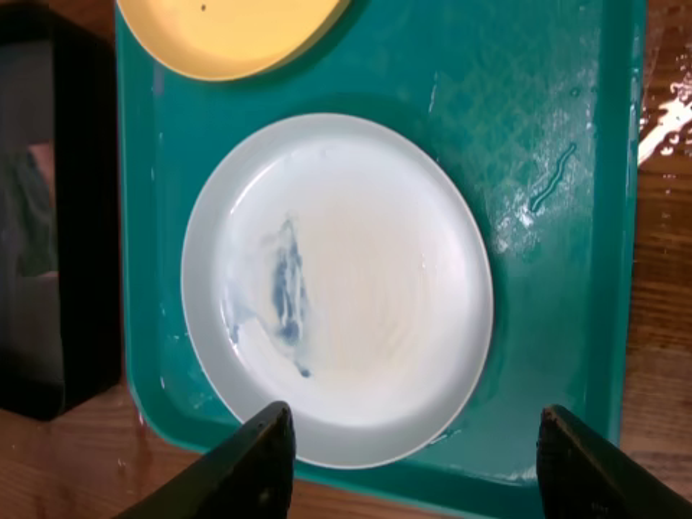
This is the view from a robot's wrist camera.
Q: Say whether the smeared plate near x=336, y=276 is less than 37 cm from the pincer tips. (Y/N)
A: Y
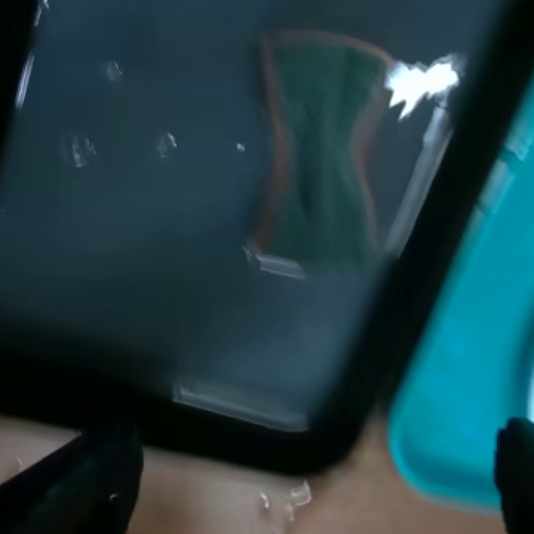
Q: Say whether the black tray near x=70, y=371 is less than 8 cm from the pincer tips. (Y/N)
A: N
